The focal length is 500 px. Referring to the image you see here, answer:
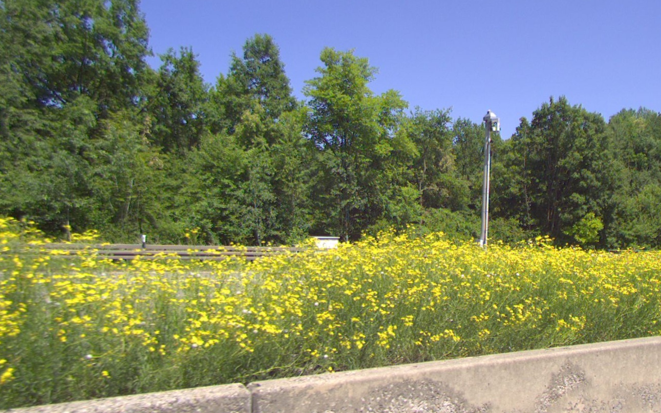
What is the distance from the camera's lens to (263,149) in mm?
35644

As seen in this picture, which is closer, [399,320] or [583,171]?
[399,320]

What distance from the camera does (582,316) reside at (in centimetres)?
375

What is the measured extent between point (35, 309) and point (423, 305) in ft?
6.57

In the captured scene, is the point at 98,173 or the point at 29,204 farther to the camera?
the point at 98,173

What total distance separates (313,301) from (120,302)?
3.13 ft

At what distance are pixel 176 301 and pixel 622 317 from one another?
131 inches

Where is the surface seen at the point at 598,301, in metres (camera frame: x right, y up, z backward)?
(2.00, -0.67, -3.51)

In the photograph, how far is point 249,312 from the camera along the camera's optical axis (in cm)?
267

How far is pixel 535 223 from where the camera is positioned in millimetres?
35888

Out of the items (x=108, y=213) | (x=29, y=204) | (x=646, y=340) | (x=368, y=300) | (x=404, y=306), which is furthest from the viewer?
(x=108, y=213)

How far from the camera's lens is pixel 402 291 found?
291cm

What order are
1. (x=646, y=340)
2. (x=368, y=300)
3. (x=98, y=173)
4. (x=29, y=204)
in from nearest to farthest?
(x=368, y=300), (x=646, y=340), (x=29, y=204), (x=98, y=173)

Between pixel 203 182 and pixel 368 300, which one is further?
pixel 203 182

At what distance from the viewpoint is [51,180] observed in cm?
2408

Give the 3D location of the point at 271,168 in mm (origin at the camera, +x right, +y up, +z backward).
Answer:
(-3508, 2229, -31917)

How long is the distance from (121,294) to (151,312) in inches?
7.0

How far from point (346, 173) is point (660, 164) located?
200 ft

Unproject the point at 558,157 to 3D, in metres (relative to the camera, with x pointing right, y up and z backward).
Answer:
(16.43, 3.41, -34.96)

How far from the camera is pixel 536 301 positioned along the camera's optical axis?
3.54 metres

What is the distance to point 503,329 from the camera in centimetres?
314

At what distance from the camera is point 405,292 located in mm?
2909

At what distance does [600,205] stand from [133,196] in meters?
31.8
